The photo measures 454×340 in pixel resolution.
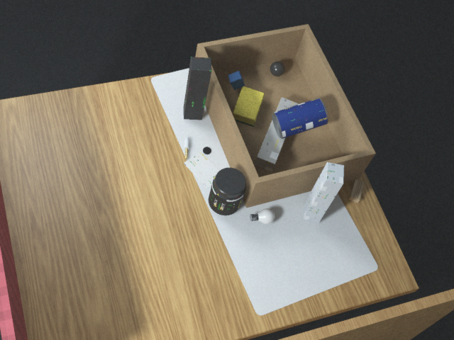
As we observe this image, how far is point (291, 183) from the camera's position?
1.463m

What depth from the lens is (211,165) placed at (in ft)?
5.057

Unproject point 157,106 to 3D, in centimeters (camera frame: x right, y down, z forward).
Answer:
(-17.2, -15.8, 160.6)

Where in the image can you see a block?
[356,190]

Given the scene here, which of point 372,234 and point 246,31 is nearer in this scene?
point 372,234

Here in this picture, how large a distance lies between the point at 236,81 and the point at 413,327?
0.713 m

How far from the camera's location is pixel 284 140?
5.113ft

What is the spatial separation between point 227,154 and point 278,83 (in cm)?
27.7

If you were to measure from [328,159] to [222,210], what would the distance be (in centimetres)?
32.0

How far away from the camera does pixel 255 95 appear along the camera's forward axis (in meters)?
1.622

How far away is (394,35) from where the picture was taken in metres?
2.981

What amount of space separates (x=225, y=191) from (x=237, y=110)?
27.7 cm

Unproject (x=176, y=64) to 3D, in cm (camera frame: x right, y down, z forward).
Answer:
(-21.0, -44.2, 271.2)

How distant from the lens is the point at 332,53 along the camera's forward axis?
2.871m

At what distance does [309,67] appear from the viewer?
5.492 ft

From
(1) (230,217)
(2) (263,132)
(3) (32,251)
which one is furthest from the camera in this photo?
(2) (263,132)

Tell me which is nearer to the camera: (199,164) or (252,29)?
(199,164)

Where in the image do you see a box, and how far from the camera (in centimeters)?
(272,142), 155.2 centimeters

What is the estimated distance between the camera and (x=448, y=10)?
3119mm
